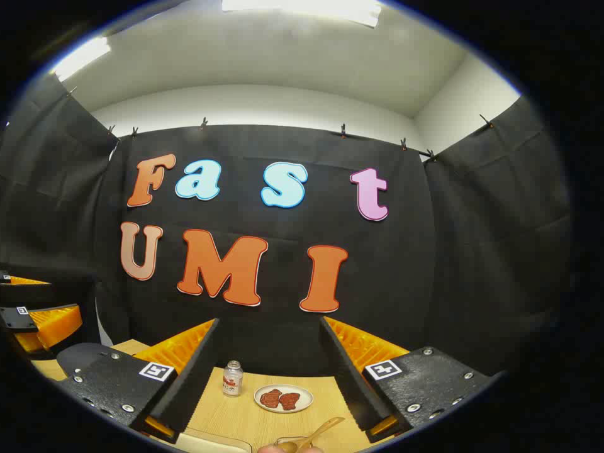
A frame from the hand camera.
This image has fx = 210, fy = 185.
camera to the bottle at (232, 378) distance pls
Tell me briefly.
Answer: Its depth is about 41.2 centimetres.
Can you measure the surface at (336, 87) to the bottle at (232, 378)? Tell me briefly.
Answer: About 261.3 centimetres.
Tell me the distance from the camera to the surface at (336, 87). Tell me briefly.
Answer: 166.6 centimetres or so.
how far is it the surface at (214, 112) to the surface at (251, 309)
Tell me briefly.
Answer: The distance is about 175.3 centimetres.
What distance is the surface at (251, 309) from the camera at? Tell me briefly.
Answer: It's 70.5 centimetres away.
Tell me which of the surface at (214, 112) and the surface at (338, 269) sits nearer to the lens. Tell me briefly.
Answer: The closer one is the surface at (338, 269).
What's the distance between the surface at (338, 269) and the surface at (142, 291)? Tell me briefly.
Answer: Estimated: 86.2 centimetres.
